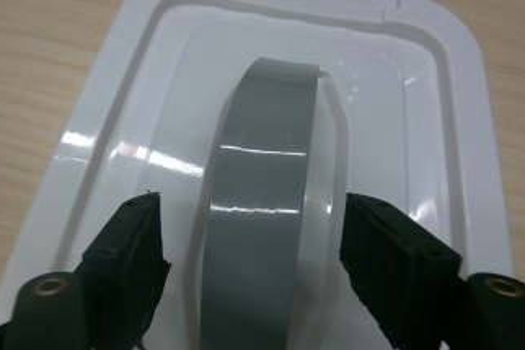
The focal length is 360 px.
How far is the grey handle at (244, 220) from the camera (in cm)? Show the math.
Physical size ≈ 2.5 cm
Edge pixels: (207, 216), (301, 226)
Size in pixels = √((301 - 207)² + (226 - 216)²) = 95 px
Distance = focal length × physical size / size in pixels = 360 × 2.5 / 95 = 9.5 cm
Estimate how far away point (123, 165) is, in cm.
14.4
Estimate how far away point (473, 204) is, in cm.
13.1
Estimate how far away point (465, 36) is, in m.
0.16
